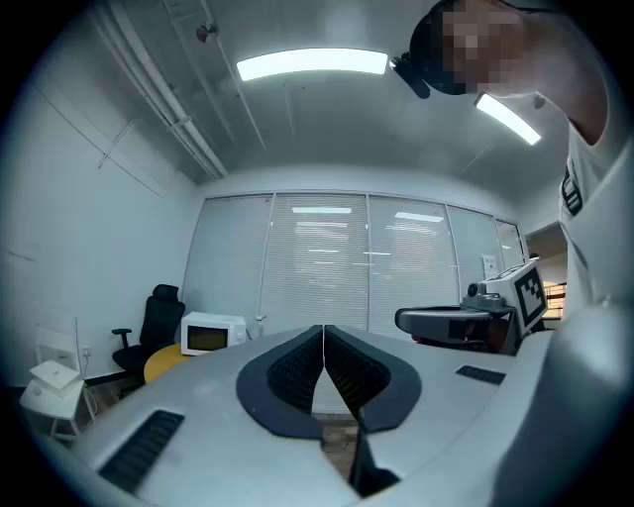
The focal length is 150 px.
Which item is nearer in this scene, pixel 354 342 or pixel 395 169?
pixel 354 342

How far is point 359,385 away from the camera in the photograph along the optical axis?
0.215 feet

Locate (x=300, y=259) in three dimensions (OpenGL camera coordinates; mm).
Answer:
(-192, -69, -1500)

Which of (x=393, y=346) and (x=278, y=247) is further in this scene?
(x=278, y=247)

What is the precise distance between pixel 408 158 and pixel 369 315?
85.21 inches

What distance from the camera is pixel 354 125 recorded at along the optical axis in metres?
1.666

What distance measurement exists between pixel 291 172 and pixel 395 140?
1.613 m

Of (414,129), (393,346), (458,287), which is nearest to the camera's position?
(393,346)

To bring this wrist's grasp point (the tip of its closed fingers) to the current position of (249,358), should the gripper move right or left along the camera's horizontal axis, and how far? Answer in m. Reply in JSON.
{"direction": "left", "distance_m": 0.042}

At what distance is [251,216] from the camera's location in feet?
5.445

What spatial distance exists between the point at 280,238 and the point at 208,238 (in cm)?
97.3

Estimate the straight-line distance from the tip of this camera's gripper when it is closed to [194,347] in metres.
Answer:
1.150

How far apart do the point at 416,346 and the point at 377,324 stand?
4.777 feet

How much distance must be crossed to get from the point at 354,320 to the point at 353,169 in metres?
1.748

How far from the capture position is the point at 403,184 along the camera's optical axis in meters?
1.661

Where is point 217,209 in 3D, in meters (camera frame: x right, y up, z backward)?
(-1.351, 0.580, -1.717)

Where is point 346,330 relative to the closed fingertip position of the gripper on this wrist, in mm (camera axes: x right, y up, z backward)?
(11, -1, 12)

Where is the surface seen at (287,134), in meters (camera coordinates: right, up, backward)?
(-0.457, 1.712, -1.794)

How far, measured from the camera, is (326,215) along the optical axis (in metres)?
1.611

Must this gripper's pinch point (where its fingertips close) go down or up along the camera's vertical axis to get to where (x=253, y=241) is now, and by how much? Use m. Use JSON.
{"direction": "up", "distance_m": 0.187}

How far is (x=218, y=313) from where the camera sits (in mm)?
1388

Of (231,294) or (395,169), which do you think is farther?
(395,169)

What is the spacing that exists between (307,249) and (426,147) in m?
2.397

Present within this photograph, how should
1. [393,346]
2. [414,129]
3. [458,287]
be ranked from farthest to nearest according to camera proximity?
[414,129], [458,287], [393,346]

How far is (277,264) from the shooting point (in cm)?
149.6

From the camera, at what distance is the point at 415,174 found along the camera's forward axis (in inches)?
66.83

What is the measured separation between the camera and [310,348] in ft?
0.289
